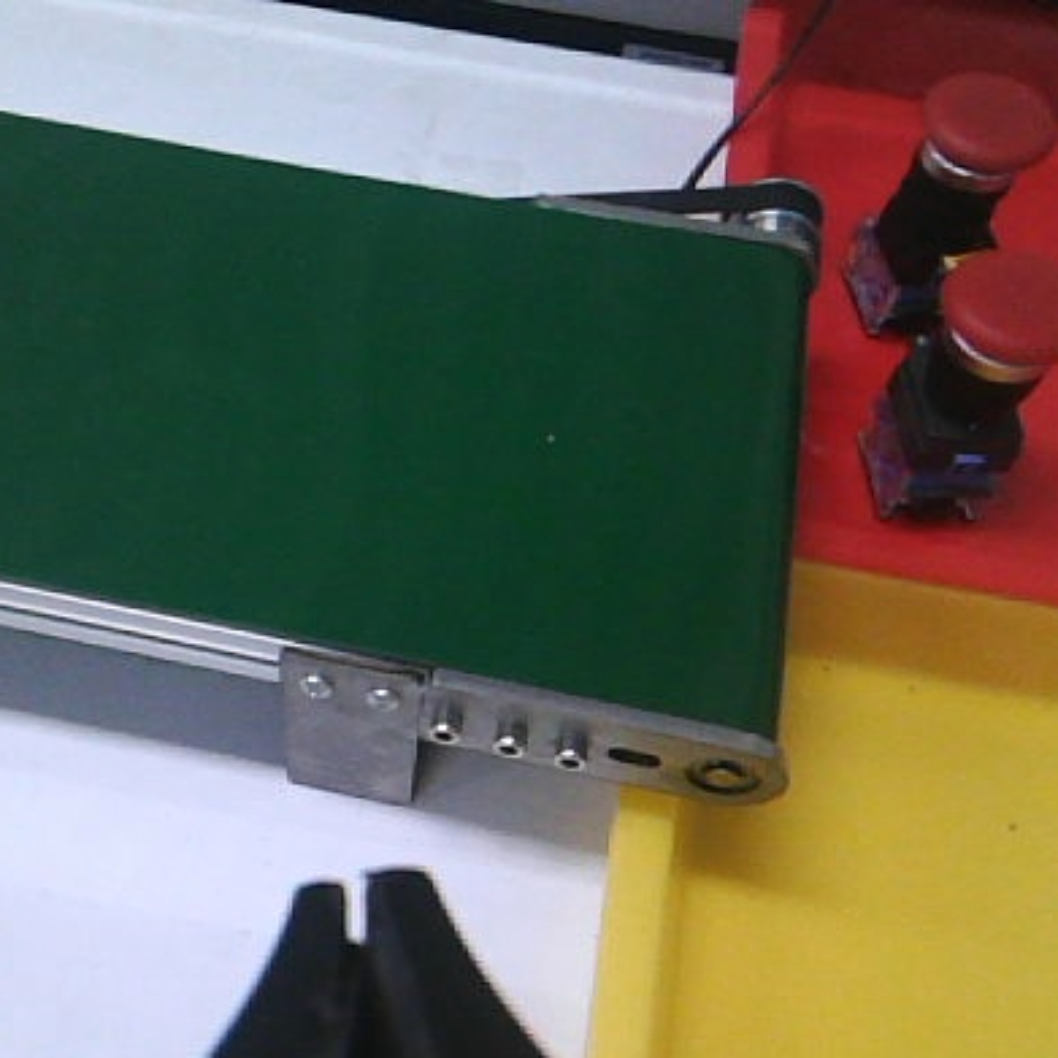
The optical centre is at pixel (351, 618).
Prompt: What is the position of the red button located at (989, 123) expressed in the camera frame? Axes: x forward, y left, z up. Answer in centimeters.
Response: (38.2, -18.1, 14.1)

